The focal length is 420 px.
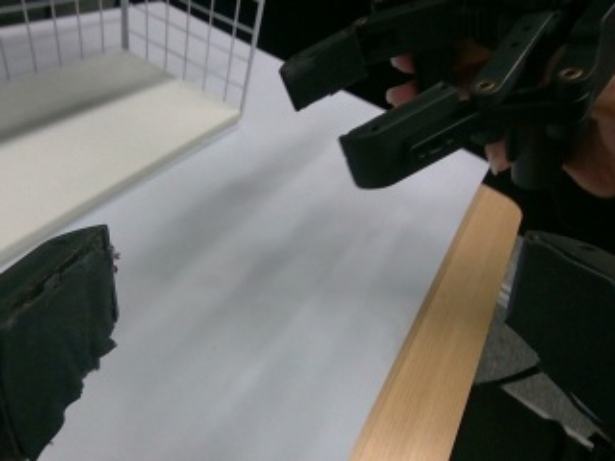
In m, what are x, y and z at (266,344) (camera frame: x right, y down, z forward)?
(-0.025, 0.068, 0.248)

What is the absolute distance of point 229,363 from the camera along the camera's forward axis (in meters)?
0.232

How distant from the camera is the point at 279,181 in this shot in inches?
14.25

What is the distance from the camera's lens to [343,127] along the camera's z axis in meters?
0.460

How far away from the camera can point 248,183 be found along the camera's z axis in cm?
34.9

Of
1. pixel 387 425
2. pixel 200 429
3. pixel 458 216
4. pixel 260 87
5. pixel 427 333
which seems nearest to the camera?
pixel 200 429

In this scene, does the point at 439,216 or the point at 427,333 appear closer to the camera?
the point at 427,333

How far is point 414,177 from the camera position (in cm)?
42.9

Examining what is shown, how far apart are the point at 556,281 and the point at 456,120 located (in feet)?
0.252

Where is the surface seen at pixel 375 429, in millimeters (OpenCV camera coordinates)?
(40, 119, 253)

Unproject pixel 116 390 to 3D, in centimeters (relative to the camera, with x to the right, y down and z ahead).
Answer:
(-9.7, 8.1, 20.3)

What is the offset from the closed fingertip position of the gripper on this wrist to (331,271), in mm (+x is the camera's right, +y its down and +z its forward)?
(17, 22, 192)

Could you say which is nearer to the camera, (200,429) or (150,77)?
(200,429)

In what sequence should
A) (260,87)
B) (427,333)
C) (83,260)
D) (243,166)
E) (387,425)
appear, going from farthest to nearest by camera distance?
1. (260,87)
2. (243,166)
3. (427,333)
4. (387,425)
5. (83,260)

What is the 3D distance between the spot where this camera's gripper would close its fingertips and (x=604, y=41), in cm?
12.4

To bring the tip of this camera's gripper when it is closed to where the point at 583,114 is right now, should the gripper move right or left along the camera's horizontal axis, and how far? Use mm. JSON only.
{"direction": "right", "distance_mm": 86}

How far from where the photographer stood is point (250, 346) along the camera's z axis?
0.800 feet

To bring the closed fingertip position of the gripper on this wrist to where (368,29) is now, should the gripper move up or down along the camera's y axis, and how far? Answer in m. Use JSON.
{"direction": "up", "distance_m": 0.101}

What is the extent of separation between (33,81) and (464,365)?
0.414 m

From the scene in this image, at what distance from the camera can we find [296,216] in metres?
0.338

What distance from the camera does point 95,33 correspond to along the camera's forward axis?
440mm

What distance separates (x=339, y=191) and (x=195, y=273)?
162mm

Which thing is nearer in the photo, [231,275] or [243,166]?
[231,275]

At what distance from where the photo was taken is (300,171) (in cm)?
38.1

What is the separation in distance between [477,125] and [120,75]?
1.165 feet

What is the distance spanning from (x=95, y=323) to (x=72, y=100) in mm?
330
